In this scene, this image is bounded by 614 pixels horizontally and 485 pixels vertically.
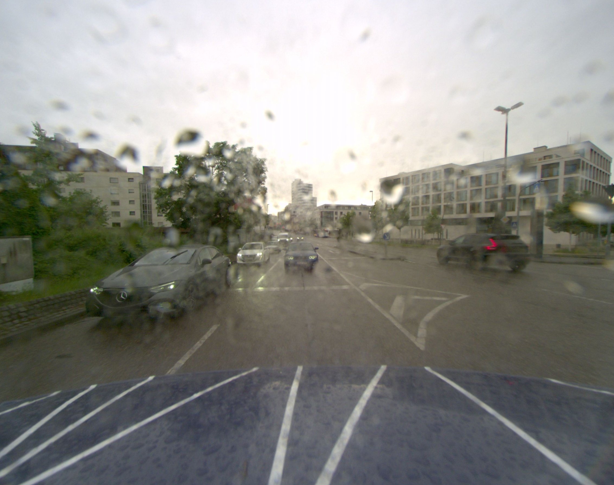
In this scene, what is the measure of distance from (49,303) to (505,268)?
13682 mm

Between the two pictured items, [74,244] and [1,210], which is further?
[74,244]

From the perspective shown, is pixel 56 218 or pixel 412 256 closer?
pixel 56 218

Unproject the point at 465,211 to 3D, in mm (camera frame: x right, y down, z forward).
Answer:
(40890, -8048, 64966)

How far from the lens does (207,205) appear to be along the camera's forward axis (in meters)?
21.2

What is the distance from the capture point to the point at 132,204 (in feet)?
196

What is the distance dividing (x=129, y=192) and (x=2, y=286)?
217 feet

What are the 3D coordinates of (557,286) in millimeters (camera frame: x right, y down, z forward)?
(7914, 1400, 8054)

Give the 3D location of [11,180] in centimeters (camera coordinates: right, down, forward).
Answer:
(-857, -180, 694)

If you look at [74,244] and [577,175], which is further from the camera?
[577,175]

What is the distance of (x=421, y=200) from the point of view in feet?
244

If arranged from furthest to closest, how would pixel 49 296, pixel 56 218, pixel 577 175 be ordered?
pixel 577 175 > pixel 56 218 > pixel 49 296

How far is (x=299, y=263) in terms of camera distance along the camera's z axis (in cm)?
1255

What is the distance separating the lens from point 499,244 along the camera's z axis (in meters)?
9.73

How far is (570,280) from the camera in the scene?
9.19 m

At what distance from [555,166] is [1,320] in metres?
74.1

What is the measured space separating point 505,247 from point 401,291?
5139 millimetres

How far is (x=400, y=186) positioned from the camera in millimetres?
80179

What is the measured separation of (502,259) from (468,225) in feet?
220

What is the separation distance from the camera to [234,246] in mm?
21812

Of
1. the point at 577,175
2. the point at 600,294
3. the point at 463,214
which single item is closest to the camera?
the point at 600,294

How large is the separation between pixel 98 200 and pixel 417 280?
62.9 metres

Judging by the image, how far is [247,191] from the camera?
21.0 meters
